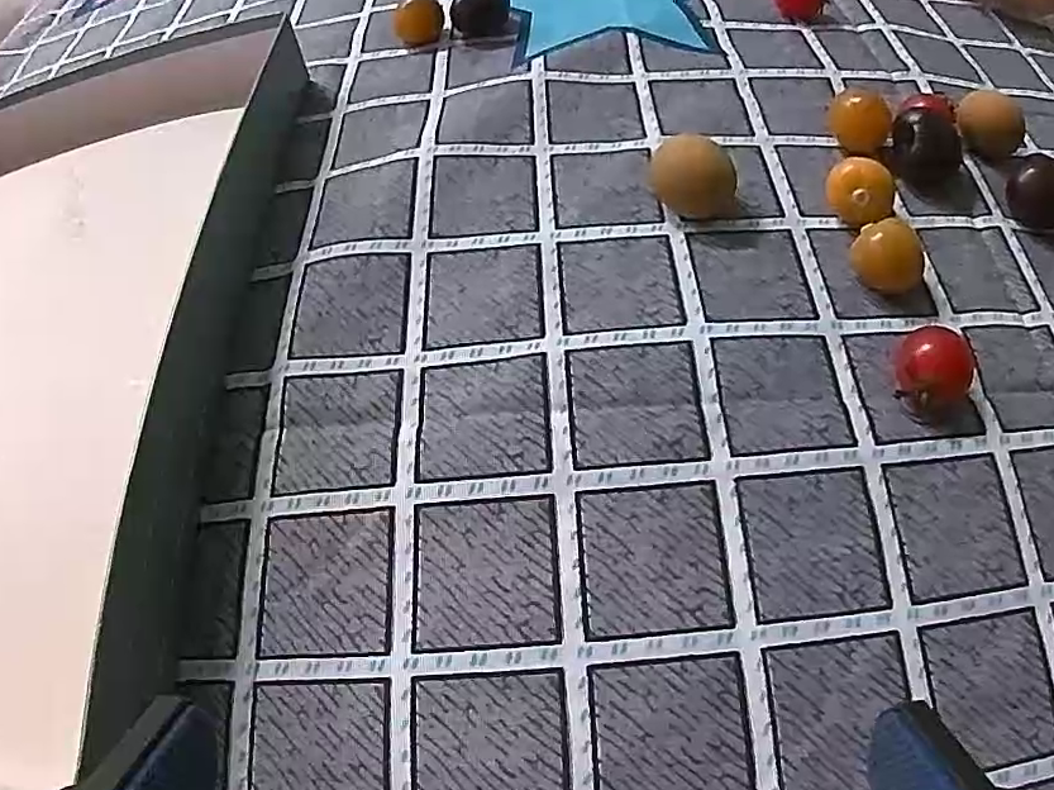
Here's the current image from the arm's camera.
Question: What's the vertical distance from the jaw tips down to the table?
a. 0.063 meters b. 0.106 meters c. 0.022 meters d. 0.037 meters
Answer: d.

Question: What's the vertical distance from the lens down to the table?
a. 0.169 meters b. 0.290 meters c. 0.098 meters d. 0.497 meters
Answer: a.

